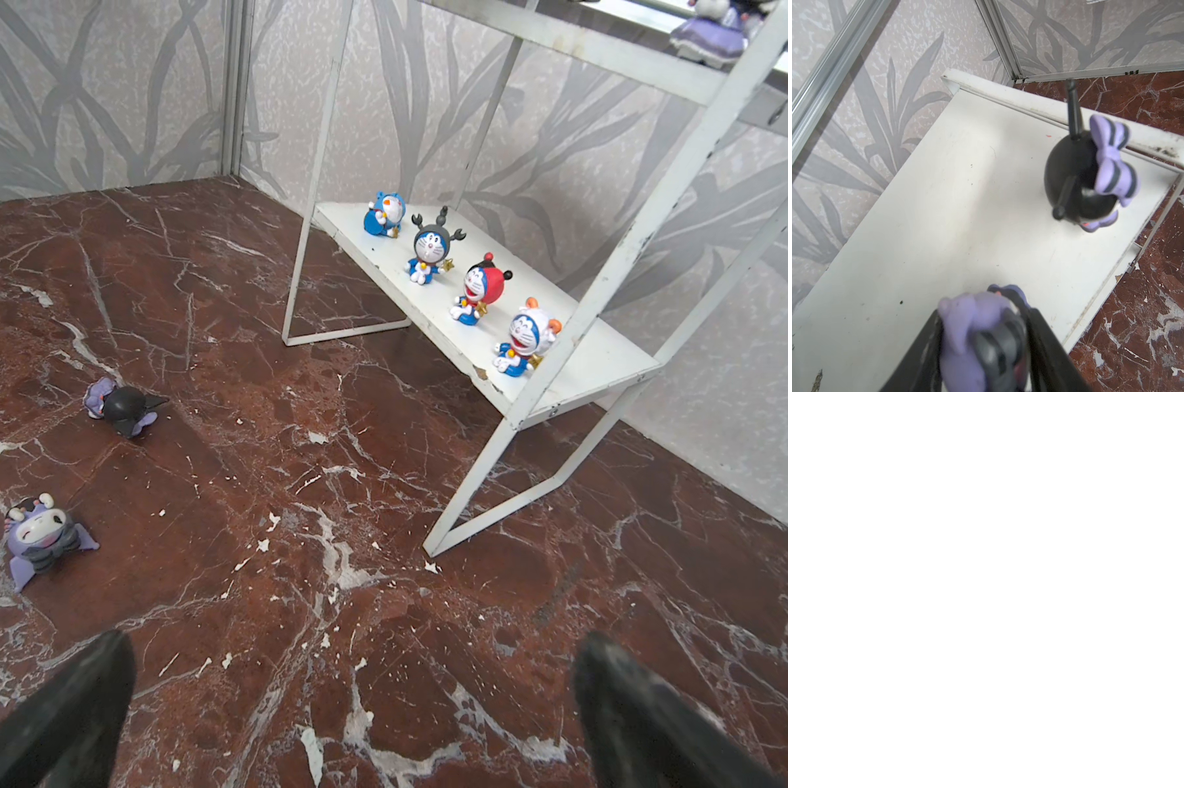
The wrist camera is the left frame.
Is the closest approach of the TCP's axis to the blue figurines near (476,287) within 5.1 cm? No
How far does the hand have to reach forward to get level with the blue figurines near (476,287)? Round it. Approx. 26 cm.
